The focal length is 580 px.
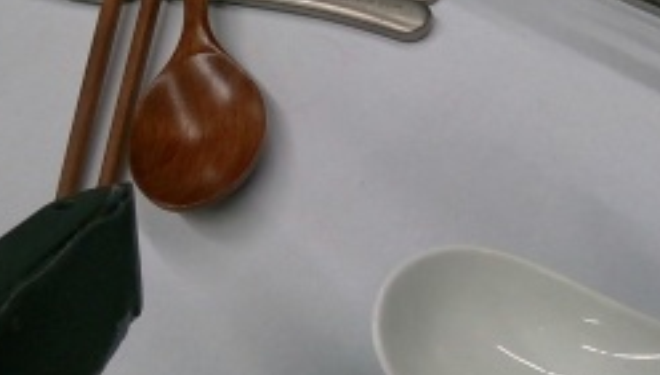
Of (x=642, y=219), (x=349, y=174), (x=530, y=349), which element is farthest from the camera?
(x=349, y=174)

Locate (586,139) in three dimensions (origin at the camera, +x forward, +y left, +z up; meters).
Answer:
(0.162, -0.073, 0.014)

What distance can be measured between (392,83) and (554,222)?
0.228 feet

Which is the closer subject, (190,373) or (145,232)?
(190,373)

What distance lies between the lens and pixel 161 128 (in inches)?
6.86

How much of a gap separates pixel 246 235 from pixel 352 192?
0.105ft

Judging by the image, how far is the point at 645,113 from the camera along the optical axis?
0.16m

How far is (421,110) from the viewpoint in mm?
179

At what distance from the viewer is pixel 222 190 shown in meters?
0.16

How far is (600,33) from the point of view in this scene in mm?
185

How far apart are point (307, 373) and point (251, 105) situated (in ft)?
0.27

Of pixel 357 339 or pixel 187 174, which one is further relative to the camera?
pixel 187 174

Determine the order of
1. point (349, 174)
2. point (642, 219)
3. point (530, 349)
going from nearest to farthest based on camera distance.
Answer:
point (530, 349)
point (642, 219)
point (349, 174)

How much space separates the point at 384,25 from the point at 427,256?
10.3 centimetres

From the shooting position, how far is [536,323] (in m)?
0.12

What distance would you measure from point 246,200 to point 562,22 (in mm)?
121

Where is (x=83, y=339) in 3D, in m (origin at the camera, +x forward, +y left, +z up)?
(0.073, 0.030, -0.019)

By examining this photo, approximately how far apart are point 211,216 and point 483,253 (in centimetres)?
7.9

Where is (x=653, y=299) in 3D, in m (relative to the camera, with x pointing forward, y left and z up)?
(0.132, -0.075, -0.026)

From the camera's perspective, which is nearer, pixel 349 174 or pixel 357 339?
pixel 357 339

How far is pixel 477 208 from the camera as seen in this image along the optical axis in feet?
0.51

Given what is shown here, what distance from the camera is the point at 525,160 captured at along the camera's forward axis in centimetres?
16.1

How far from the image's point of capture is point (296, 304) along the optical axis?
148 millimetres
